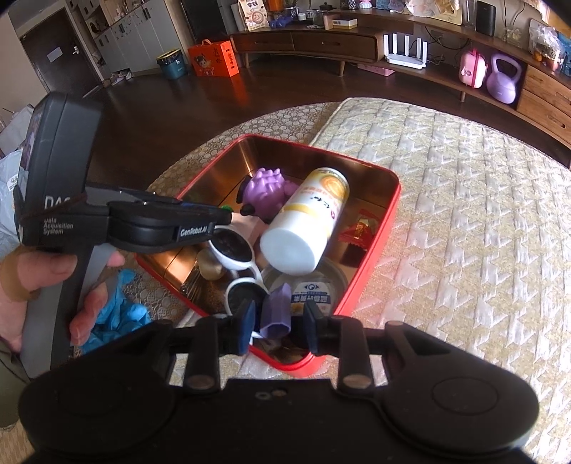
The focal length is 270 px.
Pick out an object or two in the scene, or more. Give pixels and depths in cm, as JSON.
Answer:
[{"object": "purple spiky toy", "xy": [266, 189], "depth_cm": 24.2}, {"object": "purple block", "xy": [276, 310], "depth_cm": 14.8}, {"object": "quilted mat", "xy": [481, 213], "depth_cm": 23.7}, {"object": "round tin", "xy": [314, 292], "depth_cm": 18.3}, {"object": "red tin box", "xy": [387, 221], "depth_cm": 19.8}]

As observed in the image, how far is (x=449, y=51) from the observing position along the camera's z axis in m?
1.034

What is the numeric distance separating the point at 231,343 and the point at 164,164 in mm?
1448

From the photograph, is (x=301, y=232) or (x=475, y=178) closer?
(x=301, y=232)

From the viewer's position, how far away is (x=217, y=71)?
179.8 centimetres

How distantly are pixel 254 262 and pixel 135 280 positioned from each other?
0.543ft

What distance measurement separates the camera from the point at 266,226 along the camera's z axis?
0.256m

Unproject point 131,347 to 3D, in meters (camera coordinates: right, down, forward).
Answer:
(-0.049, 0.034, 0.073)

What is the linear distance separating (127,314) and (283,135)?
32.0 cm

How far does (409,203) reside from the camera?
26.5 centimetres

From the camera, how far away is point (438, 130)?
1.018ft

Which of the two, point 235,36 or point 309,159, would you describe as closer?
point 309,159

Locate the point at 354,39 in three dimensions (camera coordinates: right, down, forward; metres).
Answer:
(0.422, -1.164, 1.146)

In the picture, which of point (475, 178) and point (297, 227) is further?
point (475, 178)

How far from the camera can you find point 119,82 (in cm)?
304.7

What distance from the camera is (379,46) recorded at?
111.6 centimetres

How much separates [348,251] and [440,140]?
22.9 centimetres

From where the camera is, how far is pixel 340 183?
0.760ft
